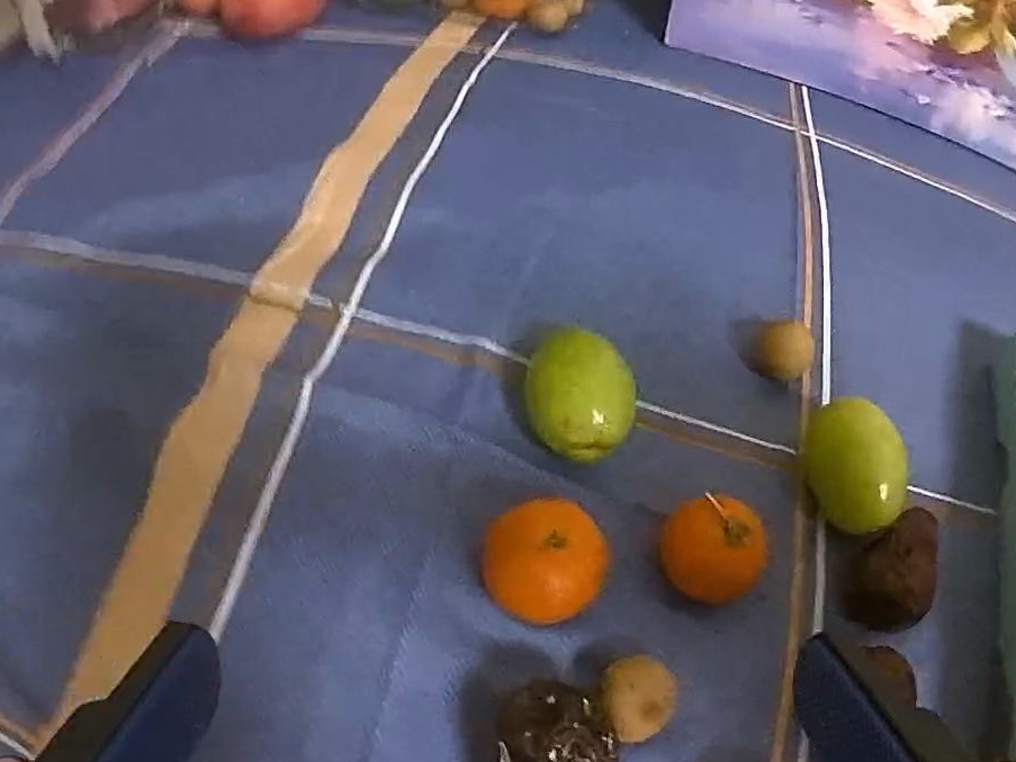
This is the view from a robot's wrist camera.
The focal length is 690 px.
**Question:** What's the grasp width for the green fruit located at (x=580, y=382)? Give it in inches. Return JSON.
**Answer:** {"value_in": 1.6}

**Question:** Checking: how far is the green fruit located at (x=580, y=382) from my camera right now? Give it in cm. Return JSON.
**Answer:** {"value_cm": 23.7}

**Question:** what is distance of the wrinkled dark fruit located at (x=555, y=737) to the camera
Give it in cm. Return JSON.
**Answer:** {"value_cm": 18.7}

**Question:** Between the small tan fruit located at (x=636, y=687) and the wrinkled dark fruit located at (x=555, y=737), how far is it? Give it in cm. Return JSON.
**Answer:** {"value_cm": 3.1}

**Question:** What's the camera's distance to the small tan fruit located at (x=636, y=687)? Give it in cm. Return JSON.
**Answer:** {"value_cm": 19.9}

